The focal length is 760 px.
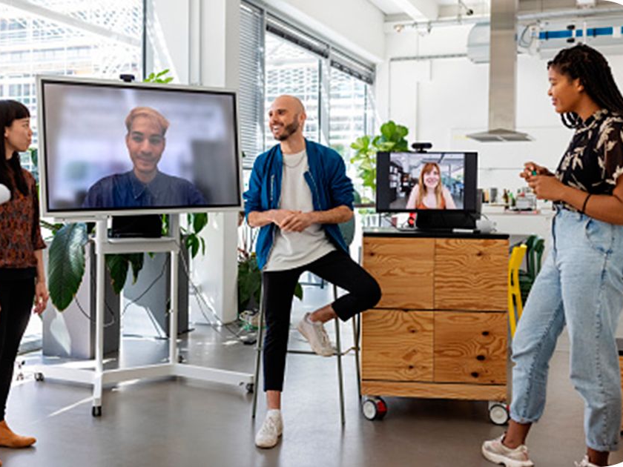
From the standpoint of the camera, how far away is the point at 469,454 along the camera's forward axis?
10.1ft

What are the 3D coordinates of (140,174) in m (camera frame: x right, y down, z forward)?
(-0.86, -0.30, 3.80)

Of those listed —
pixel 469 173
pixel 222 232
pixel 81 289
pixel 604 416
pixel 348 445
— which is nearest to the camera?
pixel 604 416

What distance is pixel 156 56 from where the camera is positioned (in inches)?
245

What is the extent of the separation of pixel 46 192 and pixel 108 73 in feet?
8.14

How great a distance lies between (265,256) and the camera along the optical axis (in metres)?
3.41

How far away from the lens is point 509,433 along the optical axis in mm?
2982

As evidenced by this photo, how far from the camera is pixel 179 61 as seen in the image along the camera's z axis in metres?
6.14

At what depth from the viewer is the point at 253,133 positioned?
7323 mm

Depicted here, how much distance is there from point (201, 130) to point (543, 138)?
816 centimetres

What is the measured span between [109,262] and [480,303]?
7.26ft

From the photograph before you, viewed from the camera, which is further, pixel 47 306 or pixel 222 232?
pixel 222 232

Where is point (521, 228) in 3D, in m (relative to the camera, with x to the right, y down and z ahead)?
(2.72, -0.06, 9.89)

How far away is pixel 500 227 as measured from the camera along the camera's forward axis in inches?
398

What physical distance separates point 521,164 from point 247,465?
30.0ft

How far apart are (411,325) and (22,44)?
124 inches

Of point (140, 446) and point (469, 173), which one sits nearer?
point (140, 446)

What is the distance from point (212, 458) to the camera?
2961 millimetres

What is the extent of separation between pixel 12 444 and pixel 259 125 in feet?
16.0

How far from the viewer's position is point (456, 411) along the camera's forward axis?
12.2 ft

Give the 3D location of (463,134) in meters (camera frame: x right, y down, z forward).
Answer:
(2.31, -1.50, 11.54)

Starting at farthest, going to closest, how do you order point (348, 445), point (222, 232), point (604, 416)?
1. point (222, 232)
2. point (348, 445)
3. point (604, 416)

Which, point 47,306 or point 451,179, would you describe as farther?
point 47,306
